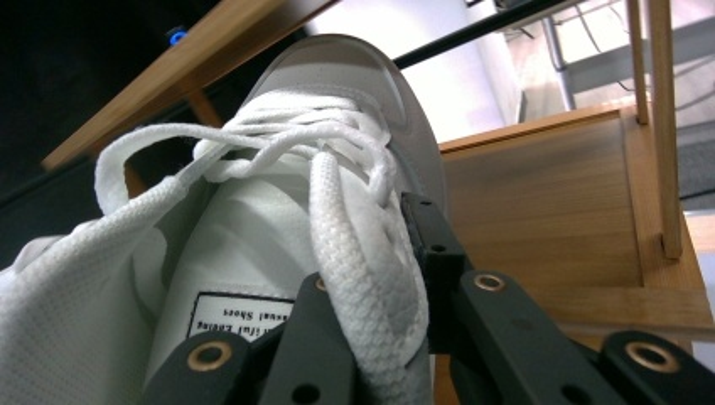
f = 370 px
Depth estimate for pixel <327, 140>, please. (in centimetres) That's 11.4 cm.
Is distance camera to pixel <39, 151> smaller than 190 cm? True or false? true
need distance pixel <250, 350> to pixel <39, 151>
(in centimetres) Best guess: 133.4 cm.
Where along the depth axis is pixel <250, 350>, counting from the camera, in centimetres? Depth: 6.0 cm.
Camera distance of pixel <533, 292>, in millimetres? The depth is 193 mm.
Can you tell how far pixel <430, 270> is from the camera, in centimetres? 7.9 cm, roughly.
